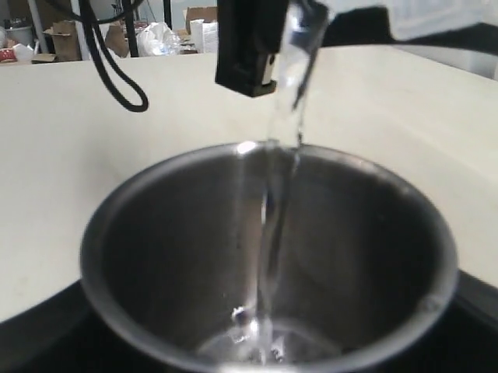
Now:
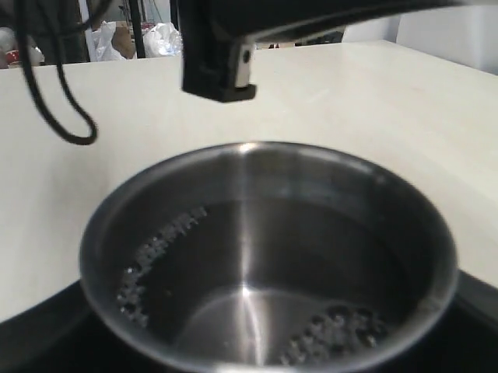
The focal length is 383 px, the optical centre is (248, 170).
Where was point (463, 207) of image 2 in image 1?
[451, 206]
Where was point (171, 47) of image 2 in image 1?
[165, 47]
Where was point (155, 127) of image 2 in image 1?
[149, 126]
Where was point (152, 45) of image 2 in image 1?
[146, 45]
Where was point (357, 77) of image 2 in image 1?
[350, 78]
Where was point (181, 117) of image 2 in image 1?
[175, 117]
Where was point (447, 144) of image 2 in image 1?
[437, 145]
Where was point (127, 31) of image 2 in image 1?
[120, 30]
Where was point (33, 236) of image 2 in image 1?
[27, 233]
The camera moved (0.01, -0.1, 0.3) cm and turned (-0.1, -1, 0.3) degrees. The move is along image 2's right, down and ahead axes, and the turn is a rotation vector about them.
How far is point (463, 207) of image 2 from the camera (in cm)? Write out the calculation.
Same point in image 1: (451, 206)
Lens distortion: small
Without the rotation = (451, 206) rotated by (0.1, 1, -0.3) degrees = (460, 205)
Disparity in x = 460 - 463 = -3 px, too small to triangulate
Depth by eye ≈ 22.0 cm
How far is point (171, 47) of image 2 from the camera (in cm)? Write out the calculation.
Same point in image 1: (165, 47)
Lens distortion: small
Without the rotation = (165, 47) rotated by (0.1, 1, -0.3) degrees = (171, 47)
Disparity in x = 171 - 171 = 0 px, too small to triangulate
Depth by eye ≈ 283.1 cm
